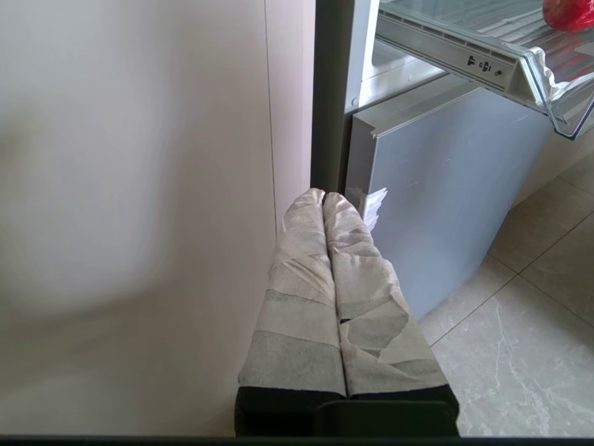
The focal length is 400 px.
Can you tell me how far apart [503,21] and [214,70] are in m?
0.473

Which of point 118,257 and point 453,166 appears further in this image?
point 453,166

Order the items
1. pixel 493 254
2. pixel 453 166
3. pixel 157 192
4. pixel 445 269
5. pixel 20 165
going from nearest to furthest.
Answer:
pixel 20 165 < pixel 157 192 < pixel 453 166 < pixel 445 269 < pixel 493 254

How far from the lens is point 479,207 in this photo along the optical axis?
2.947 ft

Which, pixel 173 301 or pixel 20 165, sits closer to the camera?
pixel 20 165

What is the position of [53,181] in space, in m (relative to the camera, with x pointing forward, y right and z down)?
(0.368, -0.225, -0.038)

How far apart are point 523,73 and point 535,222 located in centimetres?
118.7

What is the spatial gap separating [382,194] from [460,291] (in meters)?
0.788

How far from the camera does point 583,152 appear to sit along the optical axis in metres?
1.538

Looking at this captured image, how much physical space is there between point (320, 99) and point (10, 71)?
350 millimetres

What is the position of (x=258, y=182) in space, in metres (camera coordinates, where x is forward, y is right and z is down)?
(0.538, -0.053, -0.054)

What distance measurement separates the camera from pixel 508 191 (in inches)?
37.86

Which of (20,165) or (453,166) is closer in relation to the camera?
(20,165)

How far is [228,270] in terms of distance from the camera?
611 millimetres

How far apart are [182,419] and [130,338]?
13.45 inches

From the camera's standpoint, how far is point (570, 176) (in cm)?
157.7

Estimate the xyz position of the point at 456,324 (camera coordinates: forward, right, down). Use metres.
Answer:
(1.174, 0.450, 0.289)

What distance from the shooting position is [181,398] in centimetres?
76.2

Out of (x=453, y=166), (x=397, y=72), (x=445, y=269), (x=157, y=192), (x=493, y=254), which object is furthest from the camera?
(x=493, y=254)

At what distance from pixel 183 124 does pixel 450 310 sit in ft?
3.375

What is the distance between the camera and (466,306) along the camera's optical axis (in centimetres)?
121.0

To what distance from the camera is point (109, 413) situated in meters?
0.652

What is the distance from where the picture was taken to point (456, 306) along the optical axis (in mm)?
1210
